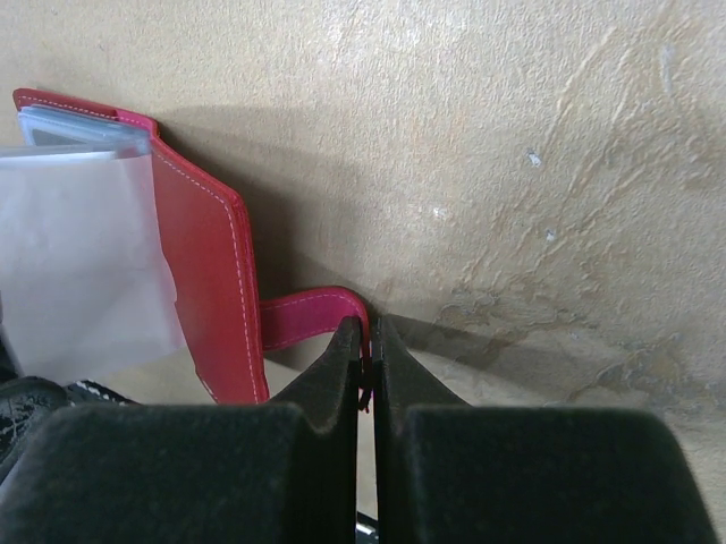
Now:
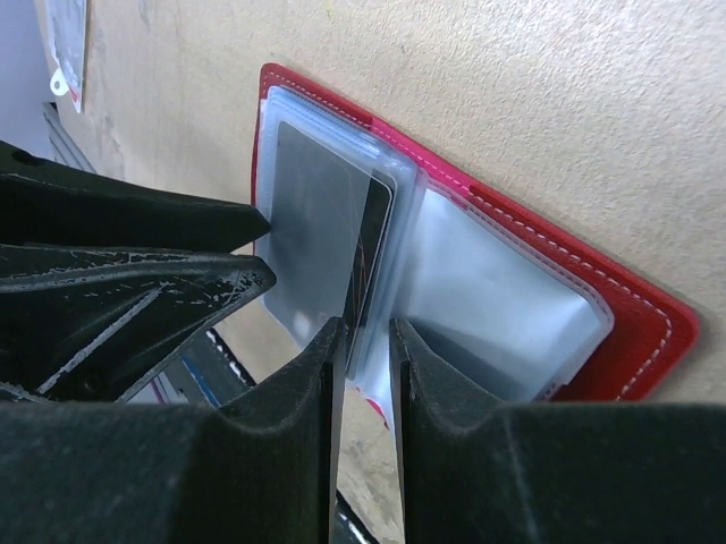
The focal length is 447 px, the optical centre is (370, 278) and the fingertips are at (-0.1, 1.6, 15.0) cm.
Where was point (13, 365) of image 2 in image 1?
out of view
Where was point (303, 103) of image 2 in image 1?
[54, 118]
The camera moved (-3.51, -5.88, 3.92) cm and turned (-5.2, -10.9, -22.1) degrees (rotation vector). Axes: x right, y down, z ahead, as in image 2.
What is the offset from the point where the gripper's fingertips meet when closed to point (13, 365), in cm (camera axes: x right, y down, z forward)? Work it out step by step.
Match in image 1: out of view, so can't triangulate
Depth by eye ≈ 13.1 cm
Right of the camera ≈ -10.7 cm
Down from the camera ≈ 2.6 cm
From the fingertips = (right, down, depth) − fingertips = (-10.7, 2.6, 13.1) − (-0.1, 1.6, 15.0) = (-10.6, 1.0, -1.9) cm
Would closing now pinch that exact spot? no
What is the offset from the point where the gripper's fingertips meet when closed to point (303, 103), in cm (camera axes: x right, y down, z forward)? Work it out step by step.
Match in image 1: (54, 118)
Lens distortion: small
Corrected for the turn = (54, 118) rotated by (5.2, 10.9, 22.1) degrees = (238, 1)
Parallax in y = 1 − 103 = -102 px
Pixels from centre = 1 − 278 = -277 px
Depth = (focal length × move down − pixels from centre × move ahead) / parallax = (447 × (-5.88) − (-277) × 3.92) / (-102) = (-2628.36 − (-1085.84)) / (-102) = -1542.52 / (-102) = 15.1 cm
Right of the camera = (x − centre x) × depth / focal length = (303 − 370) × 15.1 / 447 = -2.3 cm
Down from the camera = (y − centre y) × depth / focal length = (103 − 278) × 15.1 / 447 = -5.9 cm
From the fingertips = (right, down, depth) − fingertips = (-2.3, -5.9, 15.1) − (-0.1, 1.6, 15.0) = (-2.2, -7.5, 0.1) cm
Would closing now pinch that exact spot? no
